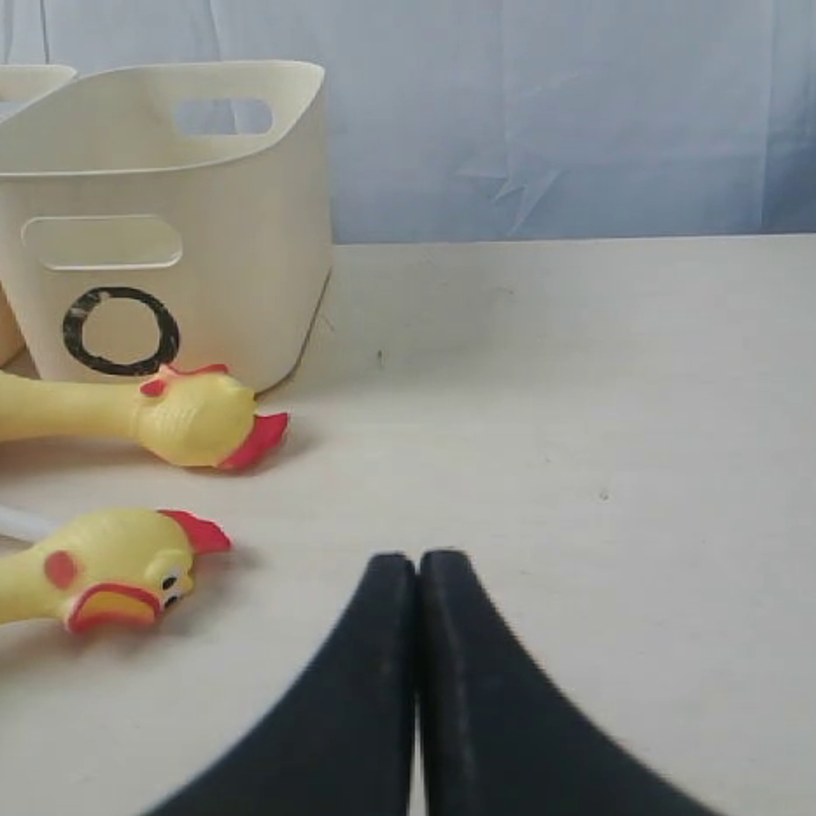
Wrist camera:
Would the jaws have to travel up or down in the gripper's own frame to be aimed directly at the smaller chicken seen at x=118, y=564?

down

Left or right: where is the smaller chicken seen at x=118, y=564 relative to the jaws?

left

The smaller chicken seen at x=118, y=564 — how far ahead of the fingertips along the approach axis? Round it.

around 8in

